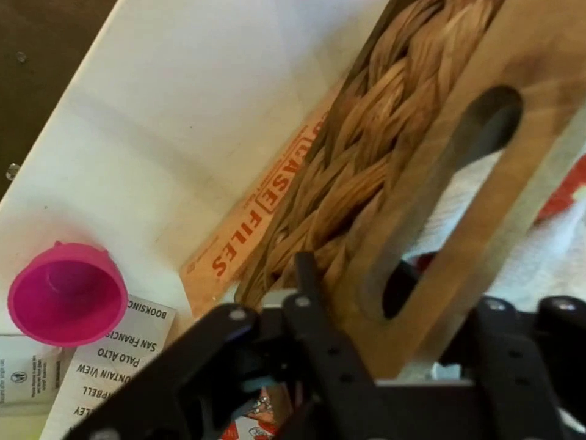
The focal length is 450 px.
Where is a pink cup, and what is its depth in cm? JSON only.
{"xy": [69, 297], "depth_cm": 27.2}
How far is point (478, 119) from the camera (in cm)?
13.1
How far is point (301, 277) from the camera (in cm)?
15.0
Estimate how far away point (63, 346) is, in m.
0.253
